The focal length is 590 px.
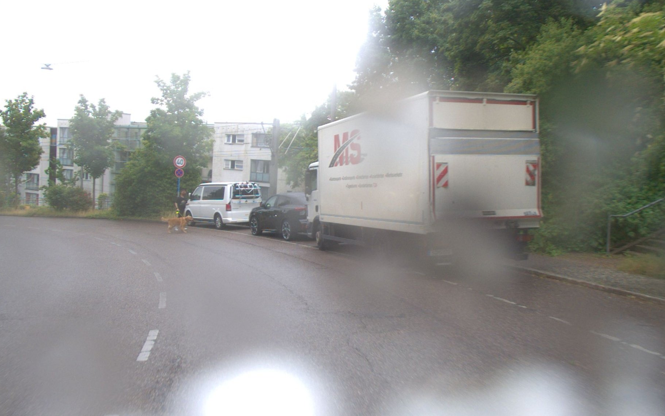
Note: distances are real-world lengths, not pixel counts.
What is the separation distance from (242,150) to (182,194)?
1572 inches

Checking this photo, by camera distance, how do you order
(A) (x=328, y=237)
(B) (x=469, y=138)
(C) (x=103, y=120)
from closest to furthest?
(B) (x=469, y=138) < (A) (x=328, y=237) < (C) (x=103, y=120)

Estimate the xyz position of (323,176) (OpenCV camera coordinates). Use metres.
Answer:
(-0.24, -0.82, 16.25)

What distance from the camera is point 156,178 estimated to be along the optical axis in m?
30.9

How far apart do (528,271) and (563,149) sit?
5.14 meters

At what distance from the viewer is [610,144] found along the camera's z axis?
16.1 metres

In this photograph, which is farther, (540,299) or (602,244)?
(602,244)

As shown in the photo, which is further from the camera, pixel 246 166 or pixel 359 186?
pixel 246 166

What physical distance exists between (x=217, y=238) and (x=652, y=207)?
13917mm

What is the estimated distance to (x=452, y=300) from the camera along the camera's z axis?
895 cm

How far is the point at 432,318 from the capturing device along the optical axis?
25.3 ft

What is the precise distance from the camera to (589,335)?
6.69 metres

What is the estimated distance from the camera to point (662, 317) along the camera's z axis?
7.73m

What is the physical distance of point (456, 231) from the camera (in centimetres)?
1095

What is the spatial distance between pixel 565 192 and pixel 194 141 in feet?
66.1

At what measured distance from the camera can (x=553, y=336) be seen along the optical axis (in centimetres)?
665

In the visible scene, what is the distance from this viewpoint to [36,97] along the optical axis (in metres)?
40.6

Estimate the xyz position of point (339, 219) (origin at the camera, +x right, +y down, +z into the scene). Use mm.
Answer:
(171, 284, 15232)

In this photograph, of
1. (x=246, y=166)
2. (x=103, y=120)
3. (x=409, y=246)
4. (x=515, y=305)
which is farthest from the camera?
(x=246, y=166)

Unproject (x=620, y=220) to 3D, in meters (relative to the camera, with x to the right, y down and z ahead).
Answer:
(7.14, 0.30, 14.59)

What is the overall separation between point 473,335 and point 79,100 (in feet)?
114

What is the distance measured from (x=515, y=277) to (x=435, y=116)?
3.30 m

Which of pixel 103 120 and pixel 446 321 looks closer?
pixel 446 321
